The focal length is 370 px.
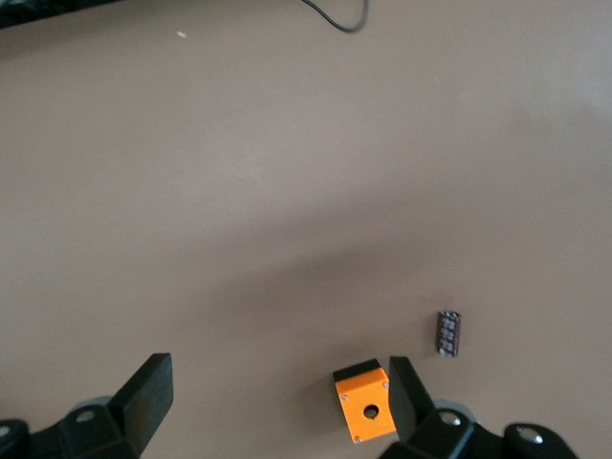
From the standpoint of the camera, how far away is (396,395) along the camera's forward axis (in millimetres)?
136

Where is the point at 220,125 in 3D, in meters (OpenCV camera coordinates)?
(-0.119, -0.142, 0.498)

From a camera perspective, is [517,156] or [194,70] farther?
[517,156]

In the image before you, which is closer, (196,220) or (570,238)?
(196,220)

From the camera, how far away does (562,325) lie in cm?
57.8

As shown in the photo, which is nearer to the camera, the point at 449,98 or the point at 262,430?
the point at 449,98

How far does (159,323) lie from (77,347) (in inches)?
4.70

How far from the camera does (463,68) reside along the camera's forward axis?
0.515 metres

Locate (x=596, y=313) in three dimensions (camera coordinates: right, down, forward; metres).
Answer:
(0.455, 0.130, 0.579)

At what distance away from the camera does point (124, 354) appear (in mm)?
527

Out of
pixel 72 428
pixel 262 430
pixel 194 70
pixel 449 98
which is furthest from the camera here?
pixel 262 430

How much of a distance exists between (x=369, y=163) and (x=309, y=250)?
0.490ft

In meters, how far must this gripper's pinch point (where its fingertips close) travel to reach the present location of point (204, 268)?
0.382

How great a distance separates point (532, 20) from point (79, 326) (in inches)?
30.24

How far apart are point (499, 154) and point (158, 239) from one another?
50.2 cm

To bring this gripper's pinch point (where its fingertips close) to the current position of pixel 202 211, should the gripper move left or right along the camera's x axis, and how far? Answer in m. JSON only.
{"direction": "left", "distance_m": 0.136}

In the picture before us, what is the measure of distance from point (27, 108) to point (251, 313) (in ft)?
1.314

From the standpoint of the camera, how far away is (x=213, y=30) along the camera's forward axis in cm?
48.2

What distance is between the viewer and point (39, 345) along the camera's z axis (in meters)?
0.516

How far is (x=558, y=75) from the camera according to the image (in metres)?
0.527

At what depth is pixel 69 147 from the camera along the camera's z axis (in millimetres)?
486

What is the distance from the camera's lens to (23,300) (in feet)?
1.662

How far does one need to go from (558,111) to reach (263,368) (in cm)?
57.4

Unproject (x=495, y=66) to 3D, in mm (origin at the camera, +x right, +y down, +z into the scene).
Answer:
(265, -233, 518)

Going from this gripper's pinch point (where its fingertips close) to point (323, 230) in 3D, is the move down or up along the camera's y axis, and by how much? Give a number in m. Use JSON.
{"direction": "up", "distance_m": 0.060}

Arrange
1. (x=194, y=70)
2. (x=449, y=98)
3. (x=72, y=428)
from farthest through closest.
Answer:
(x=449, y=98) > (x=194, y=70) > (x=72, y=428)

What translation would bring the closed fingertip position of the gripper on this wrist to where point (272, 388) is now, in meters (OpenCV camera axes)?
(-0.044, 0.176, 0.388)
